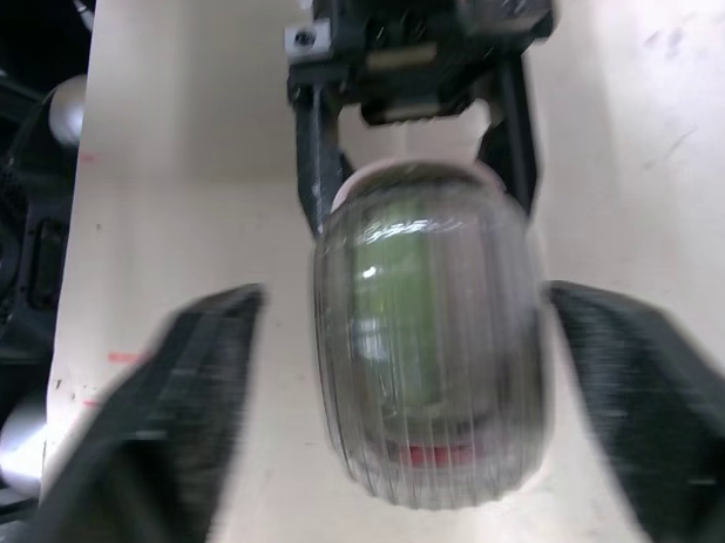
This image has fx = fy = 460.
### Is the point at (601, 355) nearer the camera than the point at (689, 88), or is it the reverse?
The point at (601, 355).

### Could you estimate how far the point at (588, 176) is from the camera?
0.184 m.

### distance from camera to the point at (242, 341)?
0.086 m.

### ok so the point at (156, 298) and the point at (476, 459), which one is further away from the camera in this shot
The point at (156, 298).

